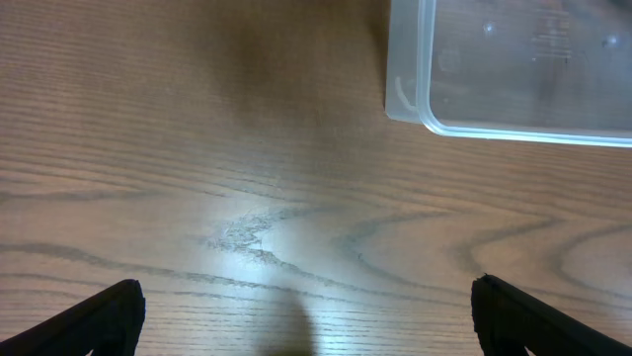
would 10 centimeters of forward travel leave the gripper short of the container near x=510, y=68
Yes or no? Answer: Yes
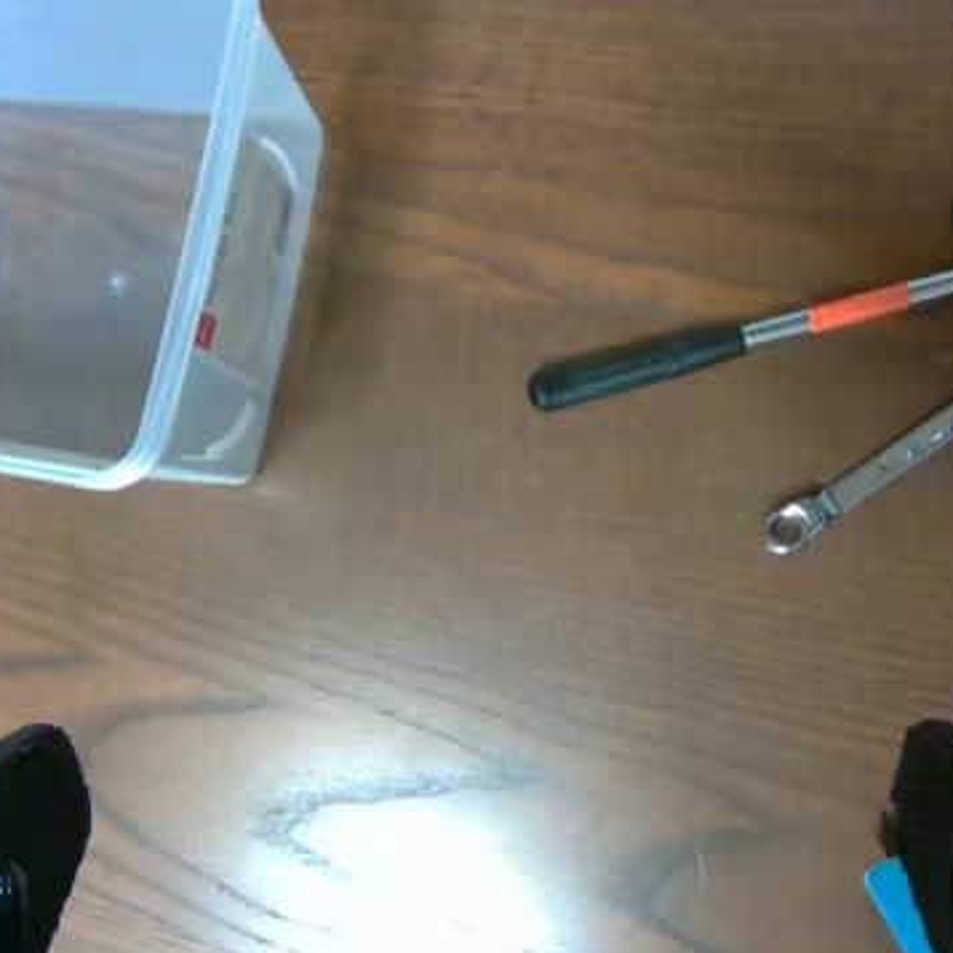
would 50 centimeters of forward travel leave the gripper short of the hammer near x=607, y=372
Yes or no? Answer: No
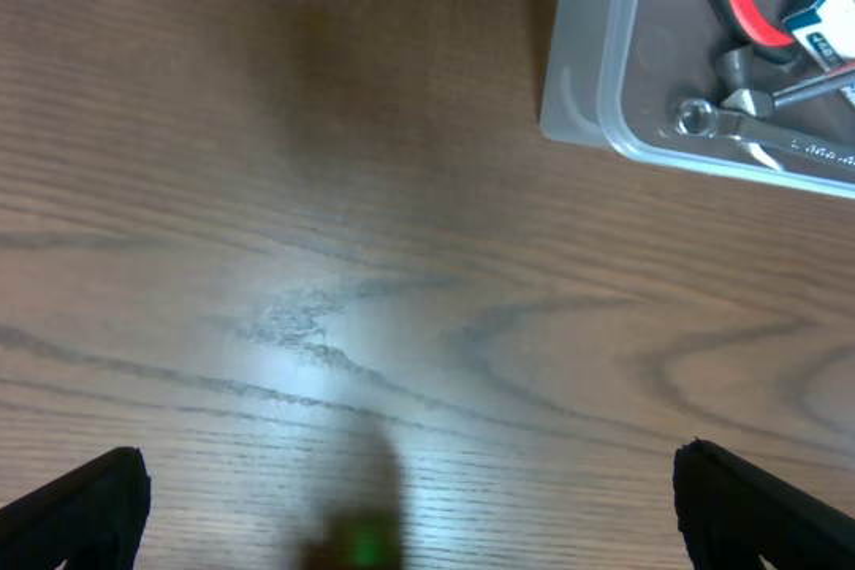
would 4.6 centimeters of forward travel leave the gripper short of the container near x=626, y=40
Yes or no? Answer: Yes
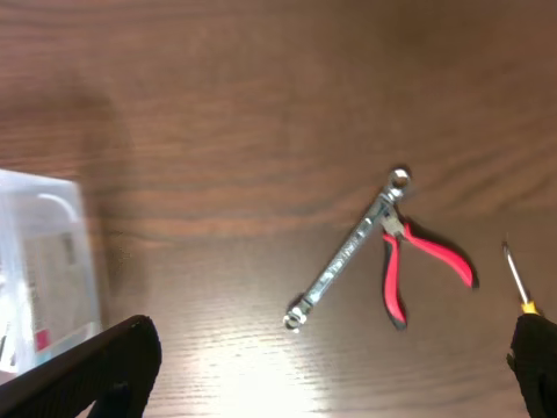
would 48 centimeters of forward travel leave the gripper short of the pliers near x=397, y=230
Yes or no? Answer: No
